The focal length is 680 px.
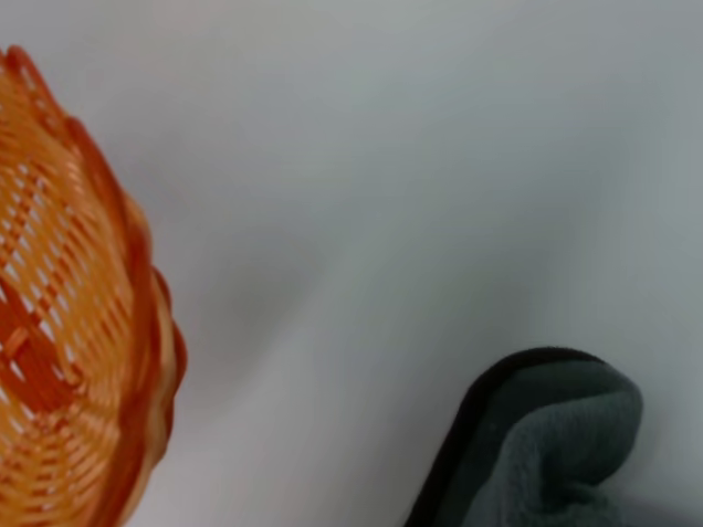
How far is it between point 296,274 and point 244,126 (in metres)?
0.090

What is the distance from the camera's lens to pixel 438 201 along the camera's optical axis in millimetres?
320

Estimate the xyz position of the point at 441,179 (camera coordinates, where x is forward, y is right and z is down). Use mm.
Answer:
(323, 42, -40)

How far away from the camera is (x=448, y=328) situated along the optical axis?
0.984ft

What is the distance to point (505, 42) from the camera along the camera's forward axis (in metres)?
0.342

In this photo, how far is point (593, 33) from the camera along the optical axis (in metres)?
0.334

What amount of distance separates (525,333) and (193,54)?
233mm

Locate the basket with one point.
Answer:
(74, 330)

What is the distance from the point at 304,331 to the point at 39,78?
22.0 cm

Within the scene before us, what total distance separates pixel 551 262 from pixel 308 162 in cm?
12.4

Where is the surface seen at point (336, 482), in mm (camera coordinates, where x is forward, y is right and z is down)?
(286, -6, 91)

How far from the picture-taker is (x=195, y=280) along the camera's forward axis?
12.91 inches

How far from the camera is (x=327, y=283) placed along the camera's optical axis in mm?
315

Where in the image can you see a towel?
(541, 452)

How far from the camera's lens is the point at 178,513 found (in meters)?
0.291

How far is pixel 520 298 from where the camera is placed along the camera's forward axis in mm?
299
